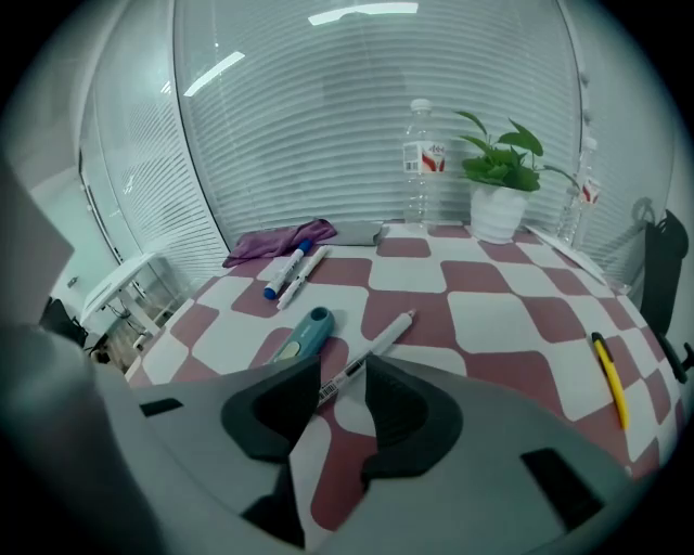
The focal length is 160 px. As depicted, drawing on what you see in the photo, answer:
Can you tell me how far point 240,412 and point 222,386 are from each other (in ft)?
0.066

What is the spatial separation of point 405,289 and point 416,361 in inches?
3.29

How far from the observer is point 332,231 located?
320 mm

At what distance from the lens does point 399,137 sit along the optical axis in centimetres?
27.4

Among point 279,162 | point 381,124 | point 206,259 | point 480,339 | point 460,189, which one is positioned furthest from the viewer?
point 206,259

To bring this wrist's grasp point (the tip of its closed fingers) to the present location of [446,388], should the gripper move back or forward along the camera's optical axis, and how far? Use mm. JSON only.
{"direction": "back", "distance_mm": 51}

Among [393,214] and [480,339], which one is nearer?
[480,339]

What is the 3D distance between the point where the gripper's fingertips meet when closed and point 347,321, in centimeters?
5.1

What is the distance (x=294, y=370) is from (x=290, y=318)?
99 millimetres

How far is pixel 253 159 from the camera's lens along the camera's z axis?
0.350 meters

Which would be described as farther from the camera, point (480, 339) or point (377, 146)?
point (377, 146)

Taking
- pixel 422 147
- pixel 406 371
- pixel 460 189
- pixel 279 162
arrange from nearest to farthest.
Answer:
pixel 406 371 < pixel 422 147 < pixel 460 189 < pixel 279 162

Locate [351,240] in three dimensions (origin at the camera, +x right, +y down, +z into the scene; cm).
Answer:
(1.2, -6.4, 29.4)

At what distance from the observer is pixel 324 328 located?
0.139m

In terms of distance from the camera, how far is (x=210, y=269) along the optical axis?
0.640 meters

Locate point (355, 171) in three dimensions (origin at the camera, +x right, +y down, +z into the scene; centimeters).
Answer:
(2.3, -23.7, 33.9)

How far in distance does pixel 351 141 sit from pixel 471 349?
1.347 feet

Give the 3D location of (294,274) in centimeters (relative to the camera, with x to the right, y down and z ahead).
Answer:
(-7.5, 0.0, 23.5)

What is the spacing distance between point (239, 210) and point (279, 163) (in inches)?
8.50

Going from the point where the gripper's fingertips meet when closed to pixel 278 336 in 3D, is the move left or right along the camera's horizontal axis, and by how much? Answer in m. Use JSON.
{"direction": "left", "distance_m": 0.060}

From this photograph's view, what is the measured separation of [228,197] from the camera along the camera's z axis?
430mm

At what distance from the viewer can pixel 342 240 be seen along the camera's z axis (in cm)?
30.1

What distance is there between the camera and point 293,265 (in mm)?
242

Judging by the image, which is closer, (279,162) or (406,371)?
(406,371)

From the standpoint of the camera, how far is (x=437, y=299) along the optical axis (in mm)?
159

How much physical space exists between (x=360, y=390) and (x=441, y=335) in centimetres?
8.2

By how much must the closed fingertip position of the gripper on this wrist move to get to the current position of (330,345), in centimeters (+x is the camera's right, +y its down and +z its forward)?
(-0.6, 0.9, 3.0)
